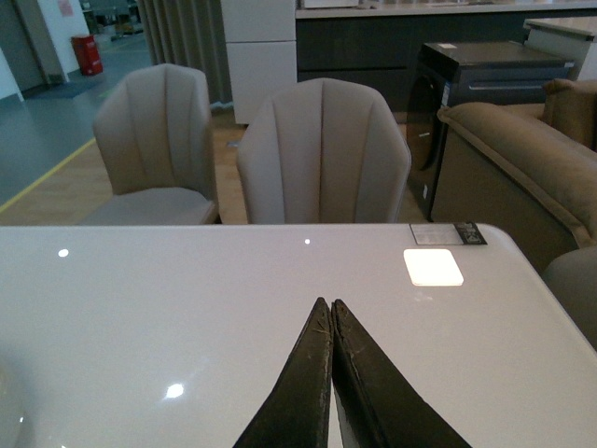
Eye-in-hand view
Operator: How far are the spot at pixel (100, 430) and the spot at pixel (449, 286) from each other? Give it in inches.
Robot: 21.3 inches
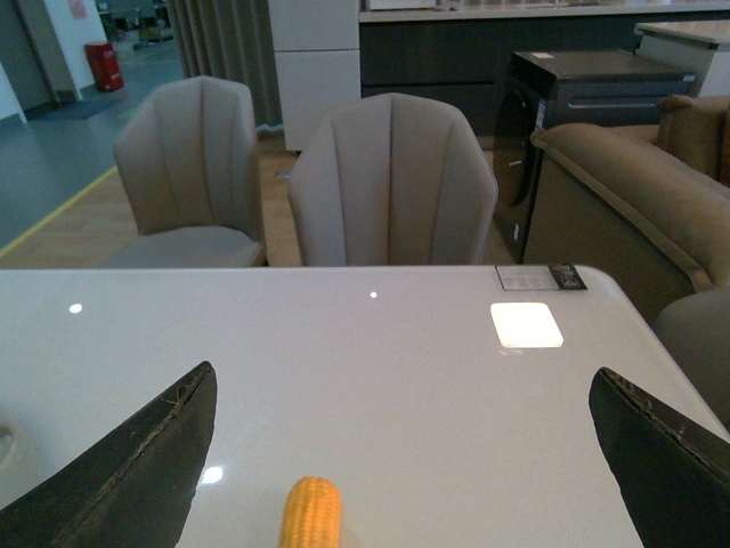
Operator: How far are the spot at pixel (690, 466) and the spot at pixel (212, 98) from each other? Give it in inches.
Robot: 54.7 inches
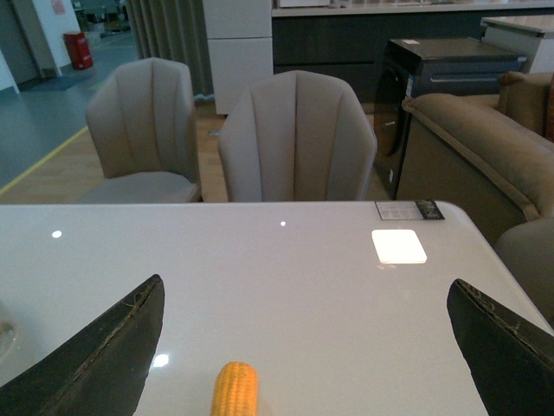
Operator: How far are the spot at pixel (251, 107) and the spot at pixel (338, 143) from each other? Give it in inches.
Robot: 11.0 inches
